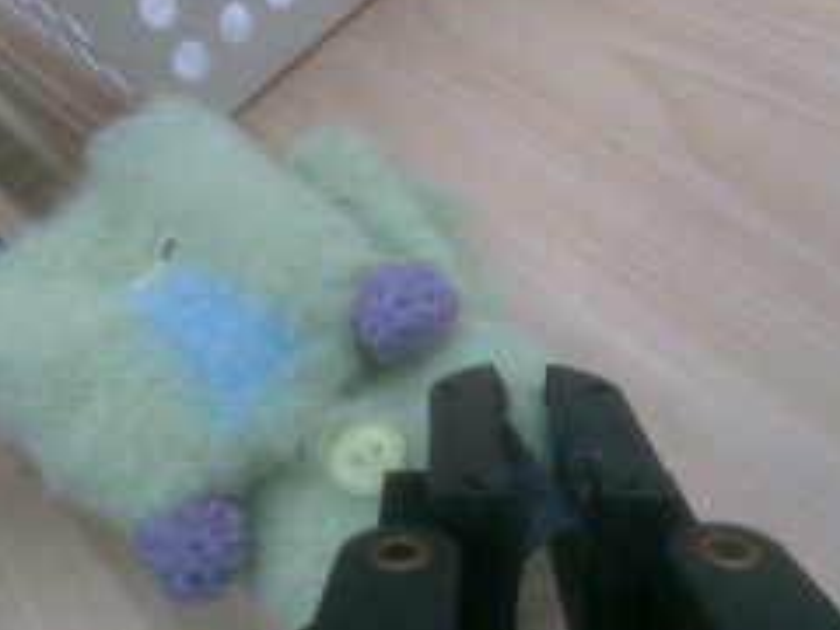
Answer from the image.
Query: In a top-bottom mirrored copy of this photo, which side shows the white basket at <194, 26>, left or right?
Result: left
Query: Tapping the white basket at <194, 26> on its left edge sends it which way, toward the centre or away from the centre of the image?
Result: toward the centre
